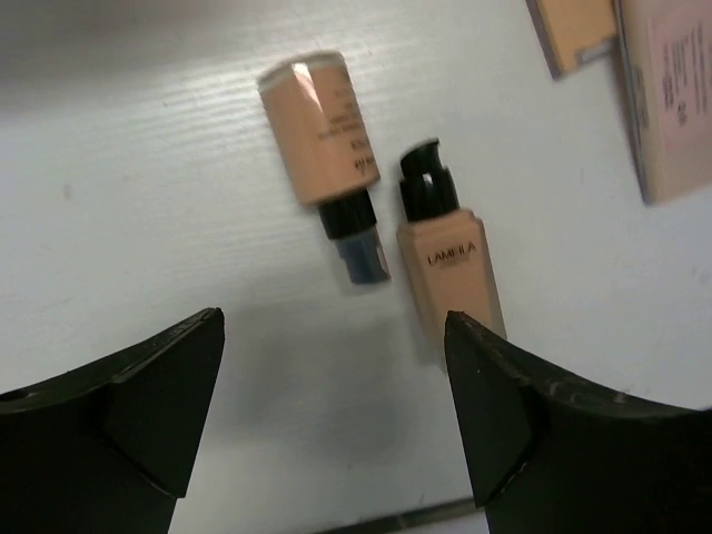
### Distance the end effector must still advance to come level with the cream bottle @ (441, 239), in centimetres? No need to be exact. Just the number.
4

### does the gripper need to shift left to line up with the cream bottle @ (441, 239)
no

